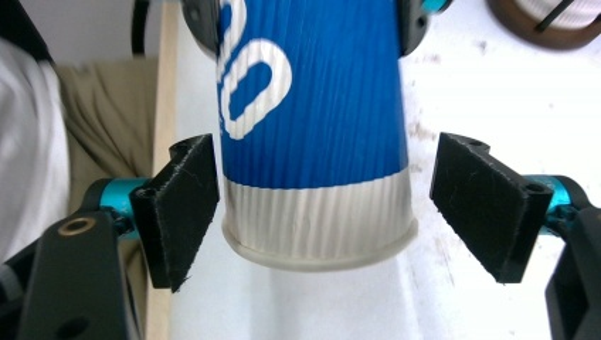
[INFO] the point at (418,31) depth: 11.4 cm
[INFO] the cup located at (319,142) camera depth: 9.1 cm
[INFO] measured depth of the point at (370,254): 10.0 cm
[INFO] the point at (116,81) depth estimate: 32.5 cm
[INFO] additional distance the point at (481,60) beyond the point at (281,316): 9.2 cm
[INFO] estimated depth of the point at (250,165): 9.7 cm
[INFO] distance from camera to the point at (403,74): 24.7 cm
[INFO] measured distance the point at (281,316) to the point at (481,60): 25.8 cm
